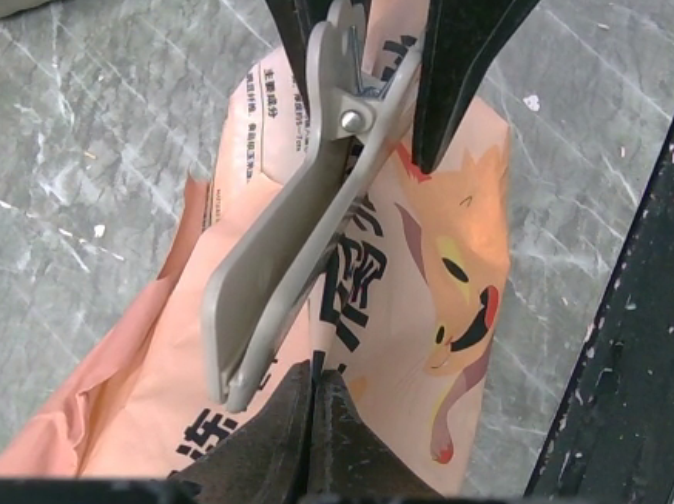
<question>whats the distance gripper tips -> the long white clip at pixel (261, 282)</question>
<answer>about 5.0 cm</answer>
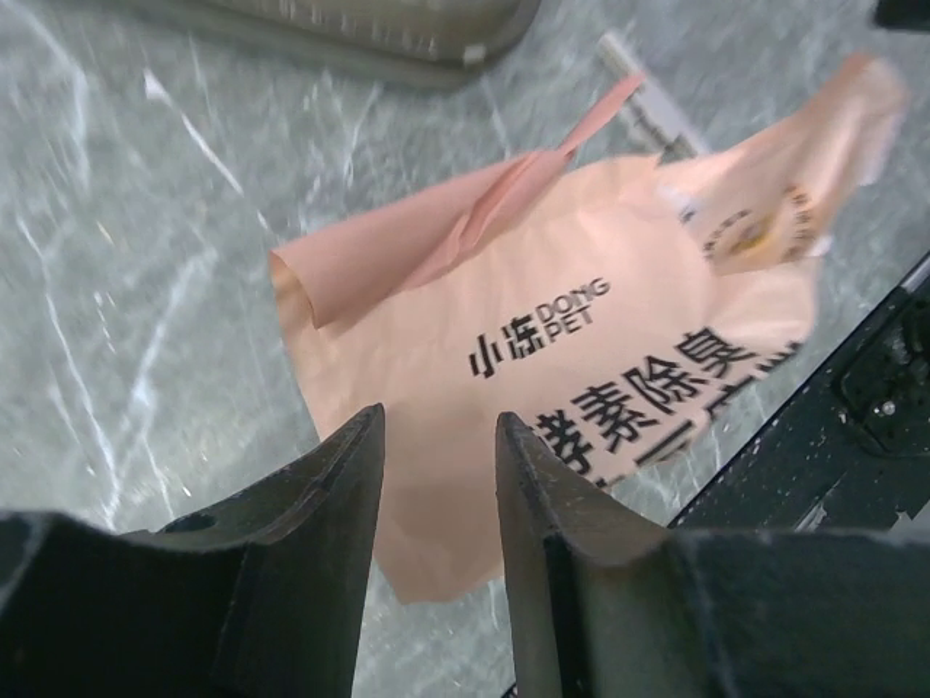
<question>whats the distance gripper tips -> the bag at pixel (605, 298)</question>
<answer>about 8.9 cm</answer>
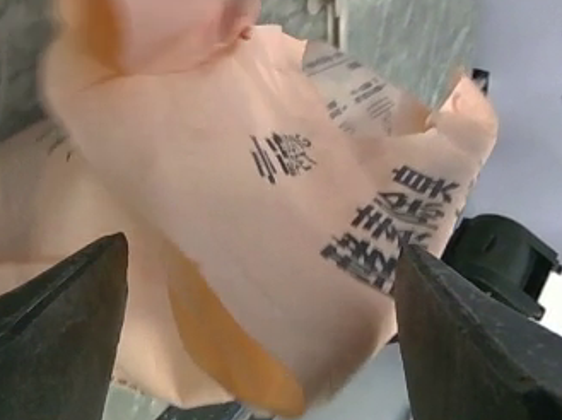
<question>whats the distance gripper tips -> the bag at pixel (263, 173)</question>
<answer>about 2.9 cm</answer>
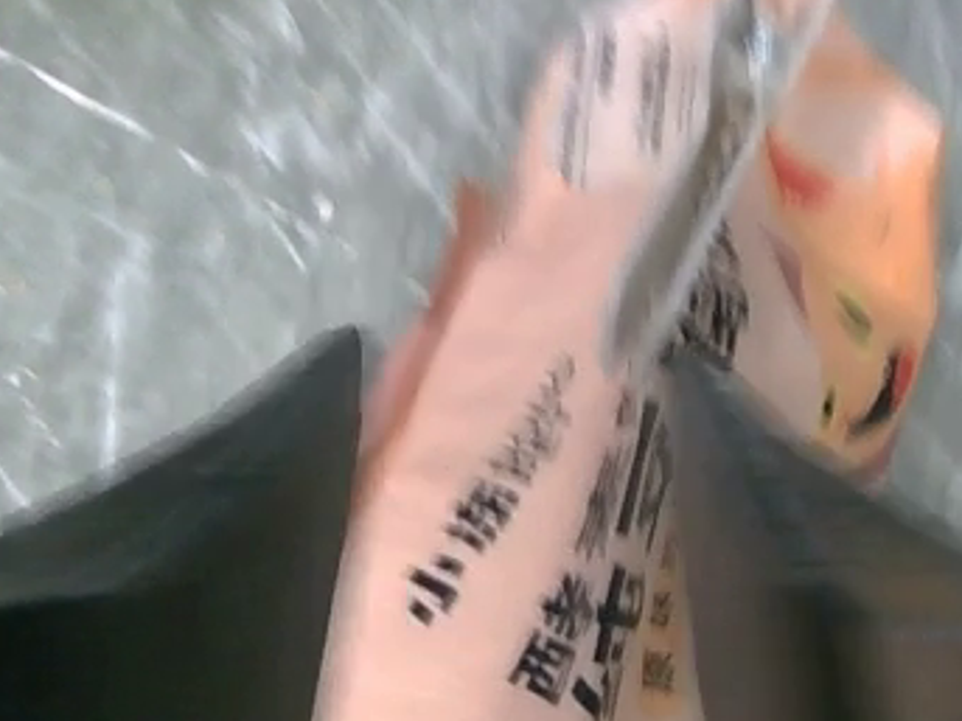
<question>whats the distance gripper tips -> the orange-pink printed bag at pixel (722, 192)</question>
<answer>about 7.7 cm</answer>
